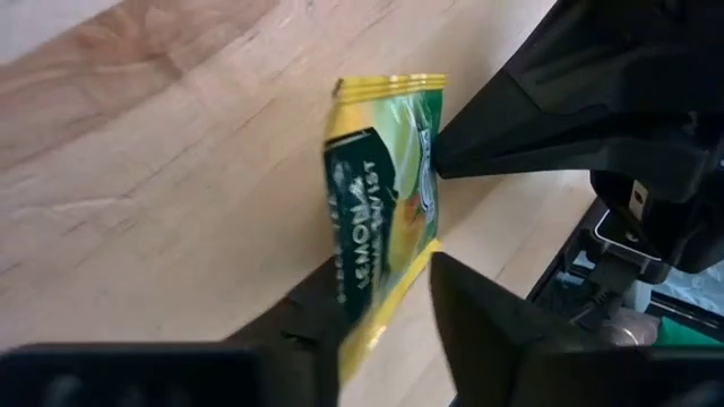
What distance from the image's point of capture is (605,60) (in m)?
0.100

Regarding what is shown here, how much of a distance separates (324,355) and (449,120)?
0.092 meters

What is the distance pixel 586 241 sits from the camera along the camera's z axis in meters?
0.249

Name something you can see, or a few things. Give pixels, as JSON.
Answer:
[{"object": "tilted tea sachet", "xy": [379, 204]}]

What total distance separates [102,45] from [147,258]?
4.3 cm

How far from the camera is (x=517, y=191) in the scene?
0.577ft

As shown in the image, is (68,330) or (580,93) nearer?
(68,330)

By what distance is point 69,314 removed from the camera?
0.074 metres

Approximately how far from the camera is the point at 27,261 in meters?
0.067

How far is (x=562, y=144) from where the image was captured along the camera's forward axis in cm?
10.9

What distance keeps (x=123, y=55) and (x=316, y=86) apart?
0.041m

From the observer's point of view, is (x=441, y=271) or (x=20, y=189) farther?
(x=441, y=271)

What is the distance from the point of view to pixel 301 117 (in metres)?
0.093

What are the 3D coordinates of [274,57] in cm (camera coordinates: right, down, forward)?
(-2.1, -3.4, 8.3)

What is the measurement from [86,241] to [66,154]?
0.057 ft

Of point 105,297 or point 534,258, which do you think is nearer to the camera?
point 105,297

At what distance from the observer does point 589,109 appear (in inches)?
4.06

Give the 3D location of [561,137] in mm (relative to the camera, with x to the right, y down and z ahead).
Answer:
(59, -21, 109)
